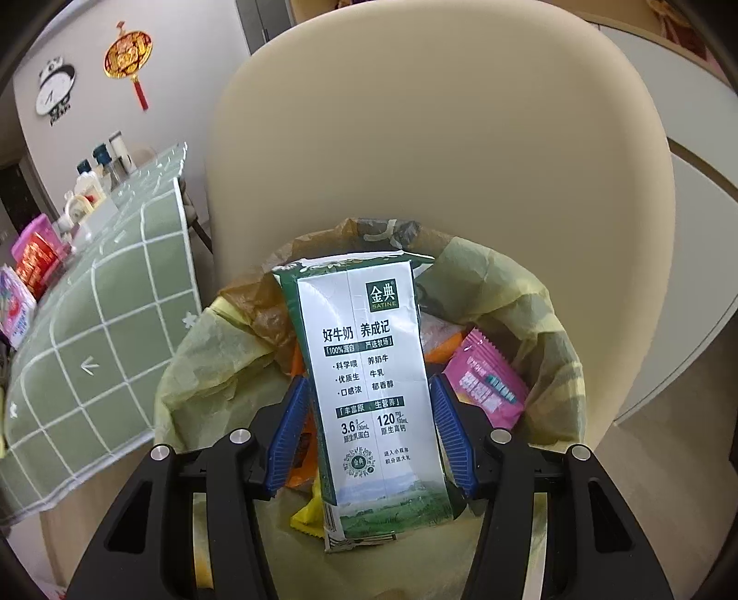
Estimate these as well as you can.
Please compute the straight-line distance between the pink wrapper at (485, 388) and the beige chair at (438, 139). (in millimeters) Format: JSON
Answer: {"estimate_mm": 139}
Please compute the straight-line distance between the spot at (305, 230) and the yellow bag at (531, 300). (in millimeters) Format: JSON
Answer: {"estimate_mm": 162}
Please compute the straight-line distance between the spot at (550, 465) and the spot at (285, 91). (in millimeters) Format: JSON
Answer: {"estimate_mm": 260}
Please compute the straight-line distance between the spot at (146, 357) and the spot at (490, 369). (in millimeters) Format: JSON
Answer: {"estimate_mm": 243}
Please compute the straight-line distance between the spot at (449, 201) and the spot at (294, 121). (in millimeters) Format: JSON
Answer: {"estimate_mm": 126}
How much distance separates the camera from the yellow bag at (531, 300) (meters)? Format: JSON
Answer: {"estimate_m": 0.127}
